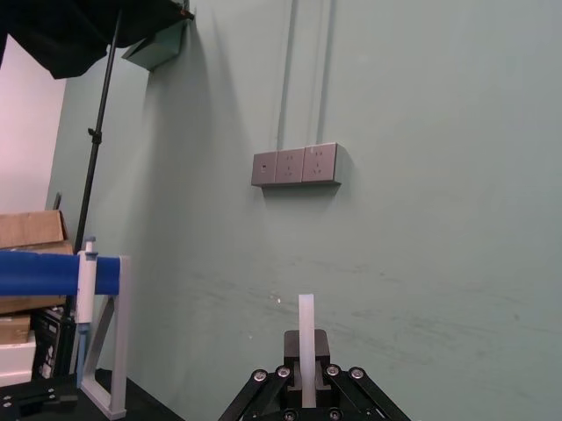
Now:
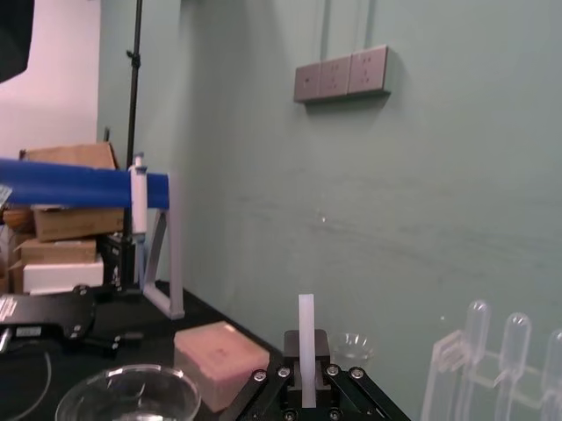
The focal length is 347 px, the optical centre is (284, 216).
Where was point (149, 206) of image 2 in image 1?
[97, 293]
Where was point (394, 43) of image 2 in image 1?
[343, 141]
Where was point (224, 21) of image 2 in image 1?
[188, 106]
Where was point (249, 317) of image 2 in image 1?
[199, 405]
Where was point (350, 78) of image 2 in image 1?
[304, 169]
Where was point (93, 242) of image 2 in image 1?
[27, 318]
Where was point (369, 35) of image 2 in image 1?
[320, 132]
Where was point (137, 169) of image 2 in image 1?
[87, 255]
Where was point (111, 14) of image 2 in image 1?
[76, 87]
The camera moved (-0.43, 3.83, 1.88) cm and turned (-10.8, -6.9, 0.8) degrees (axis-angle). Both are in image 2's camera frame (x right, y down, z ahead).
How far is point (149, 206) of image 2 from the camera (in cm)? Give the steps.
Match in image 1: (97, 293)
Lens distortion: small
Without the rotation = (97, 293) rotated by (10.8, 6.9, -0.8) degrees = (152, 226)
Shift in y = 226 - 206 = 20 px
Pixels from centre = 226 - 216 = 10 px
Depth = (focal length · move down - pixels from centre · move ahead) / shift = (347 · 3.83 - 10 · 1.88) / 20 = (1329.01 - 18.8) / 20 = 1310.21 / 20 = 65.5 cm
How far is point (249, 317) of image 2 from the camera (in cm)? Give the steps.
Match in image 1: (199, 405)
Lens distortion: small
Without the rotation = (199, 405) rotated by (10.8, 6.9, -0.8) degrees = (249, 325)
Shift in y = 325 - 317 = 8 px, too small to triangulate
Estimated depth ≈ 109.1 cm
